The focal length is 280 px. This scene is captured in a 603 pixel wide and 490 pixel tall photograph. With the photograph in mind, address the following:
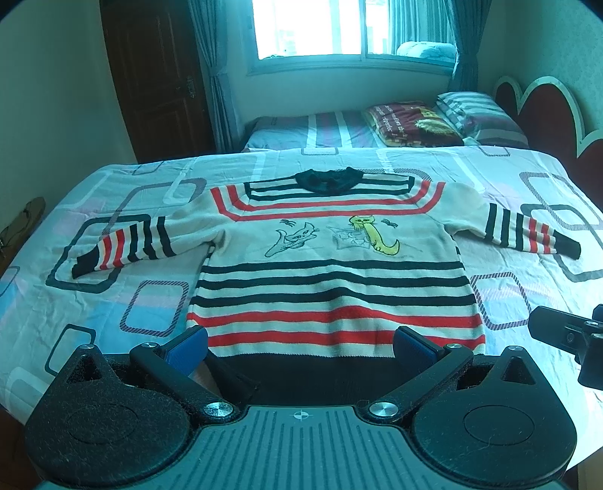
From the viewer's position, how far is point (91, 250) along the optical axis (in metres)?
0.518

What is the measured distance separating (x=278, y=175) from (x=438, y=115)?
5.028 feet

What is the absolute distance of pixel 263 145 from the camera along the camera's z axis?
1573 millimetres

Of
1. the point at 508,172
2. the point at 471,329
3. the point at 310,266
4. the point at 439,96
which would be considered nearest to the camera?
the point at 471,329

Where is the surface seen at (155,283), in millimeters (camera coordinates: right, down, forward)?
(-260, 40, 454)

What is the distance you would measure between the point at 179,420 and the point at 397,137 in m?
1.644

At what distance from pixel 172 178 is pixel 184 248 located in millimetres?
359

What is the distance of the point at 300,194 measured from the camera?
2.011 feet

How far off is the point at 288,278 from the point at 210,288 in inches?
5.04

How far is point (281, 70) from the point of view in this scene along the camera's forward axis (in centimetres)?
177.9

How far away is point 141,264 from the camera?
1.617 ft

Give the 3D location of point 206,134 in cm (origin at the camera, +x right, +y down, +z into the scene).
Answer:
(-80.0, -106.1, 210.4)

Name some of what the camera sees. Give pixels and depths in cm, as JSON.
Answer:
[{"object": "bed", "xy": [113, 287], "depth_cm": 45.1}, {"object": "striped sweater", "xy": [332, 264], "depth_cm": 45.2}]

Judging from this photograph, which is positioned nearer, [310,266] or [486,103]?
[310,266]

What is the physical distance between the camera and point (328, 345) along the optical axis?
1.156ft

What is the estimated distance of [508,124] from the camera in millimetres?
1258

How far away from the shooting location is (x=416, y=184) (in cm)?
60.6
